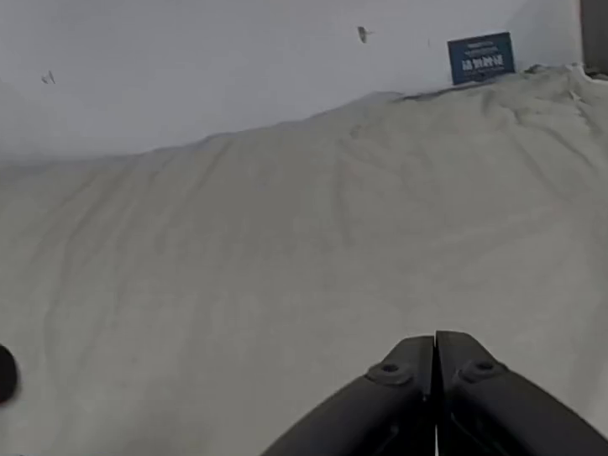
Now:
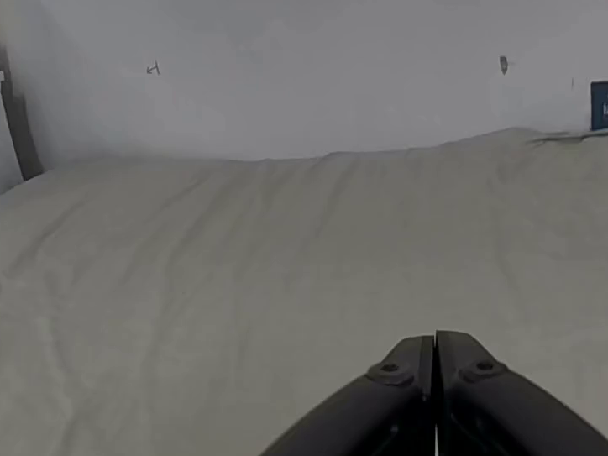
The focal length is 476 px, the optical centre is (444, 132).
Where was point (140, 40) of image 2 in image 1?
[33, 53]
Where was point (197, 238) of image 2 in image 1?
[90, 221]
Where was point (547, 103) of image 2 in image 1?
[409, 66]
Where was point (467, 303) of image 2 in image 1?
[303, 238]
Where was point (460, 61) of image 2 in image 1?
[321, 36]
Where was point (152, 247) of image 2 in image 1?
[53, 234]
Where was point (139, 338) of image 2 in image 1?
[41, 305]
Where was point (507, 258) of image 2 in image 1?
[345, 199]
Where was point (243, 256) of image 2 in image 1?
[127, 228]
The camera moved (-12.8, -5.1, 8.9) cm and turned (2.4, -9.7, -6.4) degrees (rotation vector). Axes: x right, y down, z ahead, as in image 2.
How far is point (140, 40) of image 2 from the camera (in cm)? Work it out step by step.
Match in image 1: (33, 53)
Lens distortion: too large to triangulate
Estimated depth ≈ 118.5 cm
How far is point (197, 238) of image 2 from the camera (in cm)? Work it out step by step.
Match in image 1: (90, 221)
Lens distortion: too large to triangulate
Estimated depth ≈ 73.2 cm
